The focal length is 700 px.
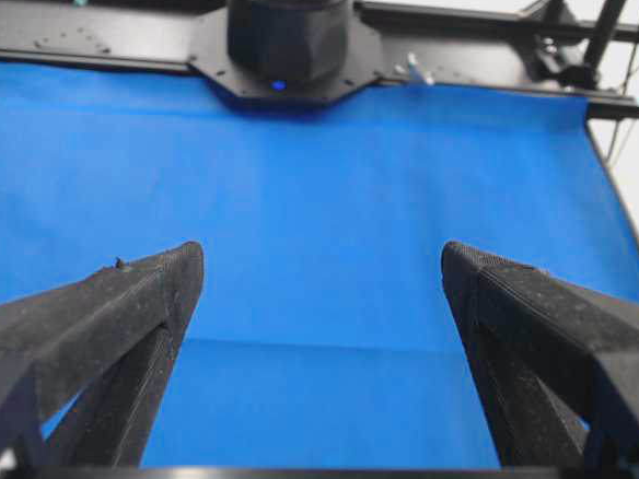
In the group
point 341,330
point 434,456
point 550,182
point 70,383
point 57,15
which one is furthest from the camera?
point 57,15

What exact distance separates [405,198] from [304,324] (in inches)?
6.54

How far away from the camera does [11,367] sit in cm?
9.1

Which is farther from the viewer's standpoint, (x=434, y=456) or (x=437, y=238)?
(x=437, y=238)

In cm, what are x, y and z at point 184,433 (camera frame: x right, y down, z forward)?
(-8.6, 12.3, 44.1)

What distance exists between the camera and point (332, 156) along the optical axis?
2.105ft

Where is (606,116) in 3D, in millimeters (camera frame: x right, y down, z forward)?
(300, -129, 729)

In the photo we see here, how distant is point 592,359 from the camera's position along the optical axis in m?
0.091

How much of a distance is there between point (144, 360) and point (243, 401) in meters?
0.334

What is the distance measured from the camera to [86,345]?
0.105m

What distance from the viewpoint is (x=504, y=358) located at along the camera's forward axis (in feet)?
0.449

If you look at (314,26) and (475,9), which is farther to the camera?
(475,9)

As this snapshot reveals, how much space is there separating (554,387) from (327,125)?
58.7cm

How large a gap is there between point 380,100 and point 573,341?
61.7cm

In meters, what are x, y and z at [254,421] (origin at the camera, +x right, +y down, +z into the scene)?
(-0.042, 0.118, 0.452)

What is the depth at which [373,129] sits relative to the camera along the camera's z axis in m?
0.676

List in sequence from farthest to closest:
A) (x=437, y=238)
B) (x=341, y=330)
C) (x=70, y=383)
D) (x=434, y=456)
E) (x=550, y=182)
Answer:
(x=550, y=182) > (x=437, y=238) > (x=341, y=330) > (x=434, y=456) > (x=70, y=383)

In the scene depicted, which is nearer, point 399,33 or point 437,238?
point 437,238

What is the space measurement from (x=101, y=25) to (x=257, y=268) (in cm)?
39.8

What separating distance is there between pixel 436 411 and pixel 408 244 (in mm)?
153

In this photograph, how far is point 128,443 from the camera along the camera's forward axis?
126 millimetres

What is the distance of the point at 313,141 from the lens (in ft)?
2.148

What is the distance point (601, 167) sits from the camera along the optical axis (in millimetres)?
669
